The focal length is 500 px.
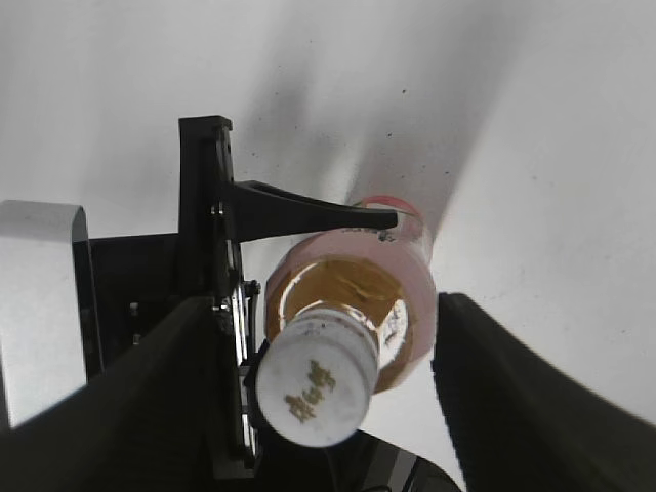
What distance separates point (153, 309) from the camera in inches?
6.88

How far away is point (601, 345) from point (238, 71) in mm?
296

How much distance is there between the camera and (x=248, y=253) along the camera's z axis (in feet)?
1.178

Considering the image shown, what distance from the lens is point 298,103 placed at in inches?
13.20

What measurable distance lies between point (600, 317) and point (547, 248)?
5.4cm

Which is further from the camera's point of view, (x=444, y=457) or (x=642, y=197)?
(x=444, y=457)

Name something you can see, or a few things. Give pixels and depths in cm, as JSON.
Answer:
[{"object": "bottle", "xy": [355, 292], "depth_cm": 14.5}, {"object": "cap", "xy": [314, 386], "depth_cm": 11.5}]

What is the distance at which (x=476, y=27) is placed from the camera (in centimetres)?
30.9

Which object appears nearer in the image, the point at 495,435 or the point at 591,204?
the point at 495,435

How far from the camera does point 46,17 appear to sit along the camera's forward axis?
1.178 ft

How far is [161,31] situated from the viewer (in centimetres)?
34.4

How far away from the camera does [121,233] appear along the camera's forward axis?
375mm

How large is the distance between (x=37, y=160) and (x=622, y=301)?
41.9 cm

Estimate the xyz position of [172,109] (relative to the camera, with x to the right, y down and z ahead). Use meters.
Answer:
(-0.110, -0.082, 0.351)

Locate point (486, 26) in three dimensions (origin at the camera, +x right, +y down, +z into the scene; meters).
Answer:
(0.095, -0.122, 0.307)

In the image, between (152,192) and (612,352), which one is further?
(152,192)

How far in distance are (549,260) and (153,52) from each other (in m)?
0.298

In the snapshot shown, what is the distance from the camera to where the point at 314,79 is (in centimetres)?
33.1
